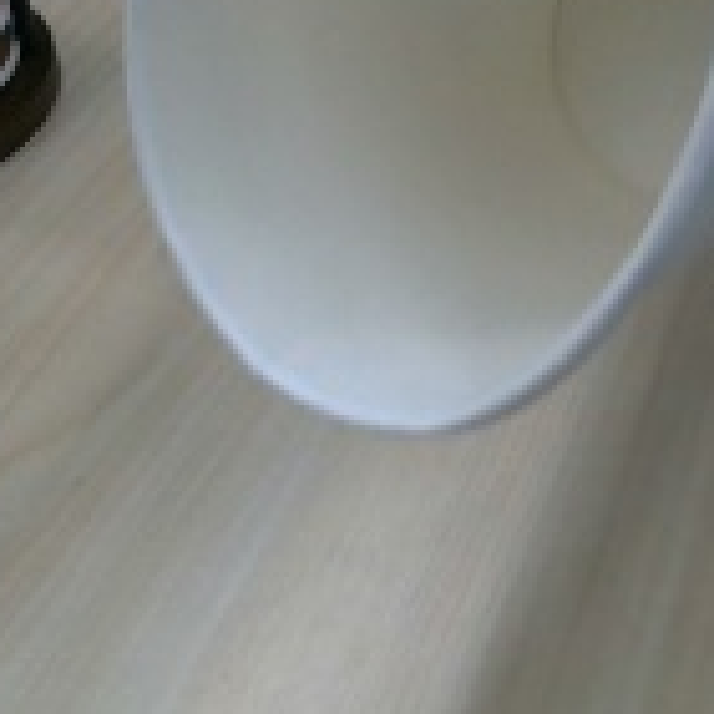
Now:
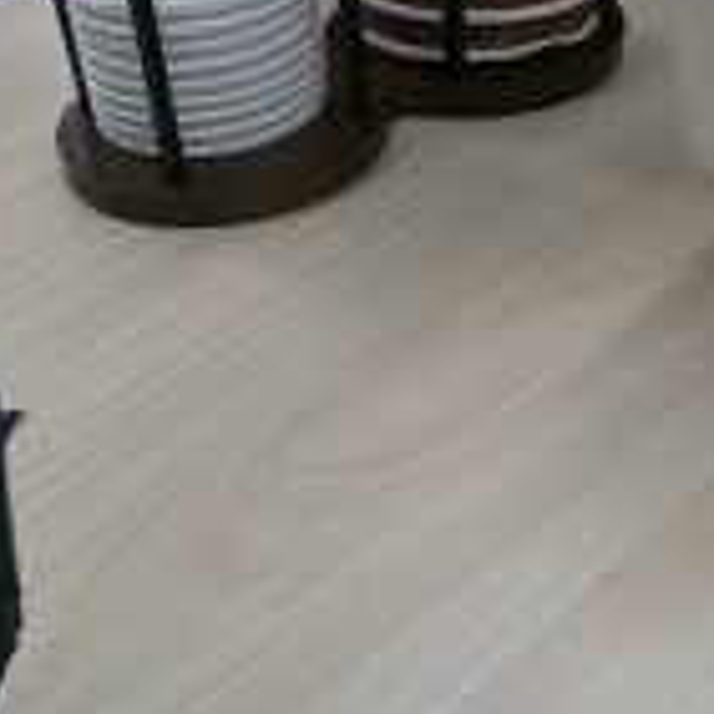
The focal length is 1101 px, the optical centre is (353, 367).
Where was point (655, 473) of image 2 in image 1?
[146, 673]
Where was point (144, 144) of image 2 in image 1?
out of view
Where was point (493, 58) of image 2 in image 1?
out of view
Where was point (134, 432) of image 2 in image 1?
out of view
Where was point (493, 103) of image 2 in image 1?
out of view
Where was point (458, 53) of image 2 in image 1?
out of view
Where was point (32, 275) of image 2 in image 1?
out of view
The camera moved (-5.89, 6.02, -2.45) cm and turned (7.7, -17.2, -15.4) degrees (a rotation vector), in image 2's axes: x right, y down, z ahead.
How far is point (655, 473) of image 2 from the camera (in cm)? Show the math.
In image 1: (146, 673)
Lens distortion: small
Corrected for the turn = (146, 673) rotated by (-7.7, 17.2, 15.4) degrees = (378, 806)
Shift in y = 806 − 473 = 333 px
Pixels from centre = 806 − 367 = 439 px
Depth = (focal length × move down − pixels from centre × move ahead) / shift = (1101 × 6.02 − 439 × (-2.45)) / 333 = (6628.02 − (-1075.55)) / 333 = 7703.57 / 333 = 23.1 cm
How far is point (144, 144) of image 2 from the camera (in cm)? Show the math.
In image 1: out of view, so can't triangulate
Depth ≈ 32.7 cm
